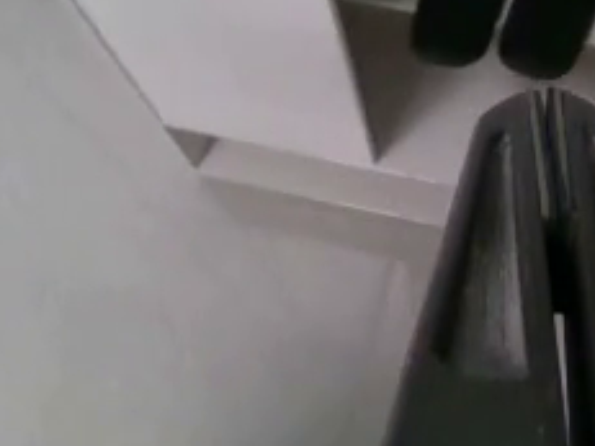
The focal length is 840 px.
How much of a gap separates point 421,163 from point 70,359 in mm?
550

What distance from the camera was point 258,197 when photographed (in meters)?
1.226

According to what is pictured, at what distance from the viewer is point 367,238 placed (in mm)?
1171

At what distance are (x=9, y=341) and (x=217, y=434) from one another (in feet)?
1.057

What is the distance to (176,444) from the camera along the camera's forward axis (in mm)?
1164

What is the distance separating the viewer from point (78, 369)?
122.5 cm

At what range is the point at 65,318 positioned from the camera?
1.249 m

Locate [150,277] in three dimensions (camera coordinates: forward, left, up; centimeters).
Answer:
(123.6, 19.5, -7.2)

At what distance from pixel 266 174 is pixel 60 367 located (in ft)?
1.223

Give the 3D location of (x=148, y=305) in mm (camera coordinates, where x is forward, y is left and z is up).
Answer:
(1227, 196, -109)

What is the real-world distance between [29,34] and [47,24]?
3.2 centimetres

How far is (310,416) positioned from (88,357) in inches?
12.37

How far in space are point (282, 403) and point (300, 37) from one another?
0.568m

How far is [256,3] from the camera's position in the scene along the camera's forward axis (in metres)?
0.702

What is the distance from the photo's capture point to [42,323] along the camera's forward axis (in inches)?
49.48

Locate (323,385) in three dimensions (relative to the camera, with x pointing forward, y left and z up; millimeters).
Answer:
(1137, -37, -211)

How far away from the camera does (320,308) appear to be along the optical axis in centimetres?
116.7

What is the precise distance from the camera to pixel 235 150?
4.027ft
